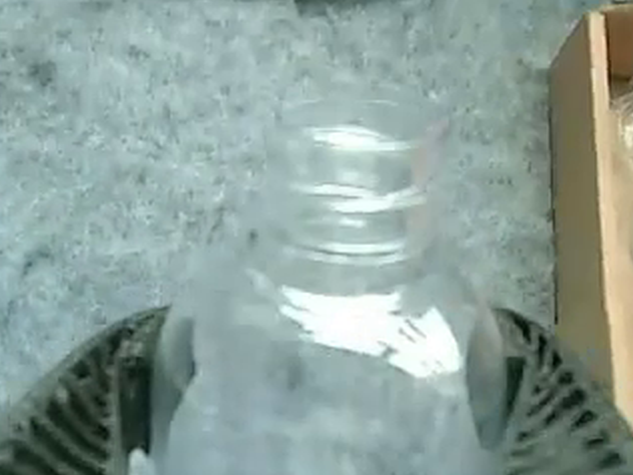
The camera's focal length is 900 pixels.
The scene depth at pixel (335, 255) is 11.2 centimetres.
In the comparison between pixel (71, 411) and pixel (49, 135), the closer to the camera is pixel (71, 411).
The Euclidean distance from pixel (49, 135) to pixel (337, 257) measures 19.7 centimetres.
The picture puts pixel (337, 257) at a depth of 11.2 centimetres.
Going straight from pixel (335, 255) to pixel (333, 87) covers 19.6 centimetres.
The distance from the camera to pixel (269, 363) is 11.1 centimetres.
